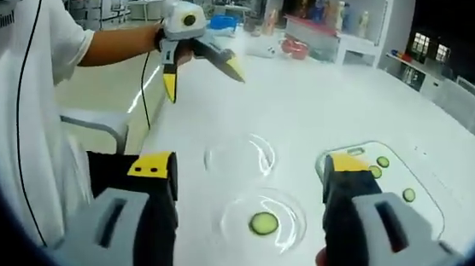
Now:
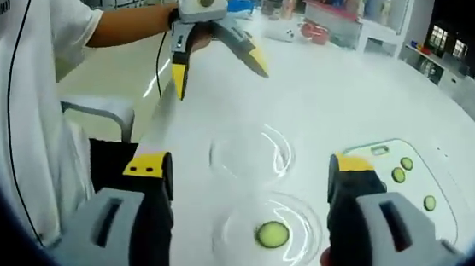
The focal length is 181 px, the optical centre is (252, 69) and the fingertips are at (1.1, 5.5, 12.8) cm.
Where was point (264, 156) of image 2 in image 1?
[250, 158]
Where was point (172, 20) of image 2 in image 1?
[158, 39]
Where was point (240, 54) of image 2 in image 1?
[221, 65]
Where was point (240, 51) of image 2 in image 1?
[220, 63]
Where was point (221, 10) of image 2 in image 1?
[201, 28]
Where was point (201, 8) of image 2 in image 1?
[184, 27]
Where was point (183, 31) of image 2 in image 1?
[170, 47]
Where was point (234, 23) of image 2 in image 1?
[212, 39]
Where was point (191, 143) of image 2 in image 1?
[186, 148]
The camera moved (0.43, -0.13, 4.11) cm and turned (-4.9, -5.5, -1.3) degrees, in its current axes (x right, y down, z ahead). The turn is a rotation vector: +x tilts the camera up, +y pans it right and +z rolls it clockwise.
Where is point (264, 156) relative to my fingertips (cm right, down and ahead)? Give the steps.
Same point in image 1: (250, 158)
Lens distortion: too large to triangulate
Depth ≈ 22.1 cm
Right of the camera ≈ 1.6 cm
Down from the camera ≈ 11.6 cm
Offset = (right, down, depth) − fingertips = (1.6, 11.6, 22.1) − (1.1, 5.5, 12.8) = (0.5, 6.1, 9.3) cm
Between the fingers? no
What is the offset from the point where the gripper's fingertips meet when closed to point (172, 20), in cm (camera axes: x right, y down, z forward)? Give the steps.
Same point in image 1: (158, 39)
Lens distortion: too large to triangulate
Depth ≈ 29.2 cm
Right of the camera ≈ -14.5 cm
Down from the camera ≈ -8.9 cm
Offset = (right, down, depth) − fingertips = (-14.5, -8.9, 29.2) − (1.1, 5.5, 12.8) = (-15.6, -14.4, 16.4) cm
Between the fingers? no
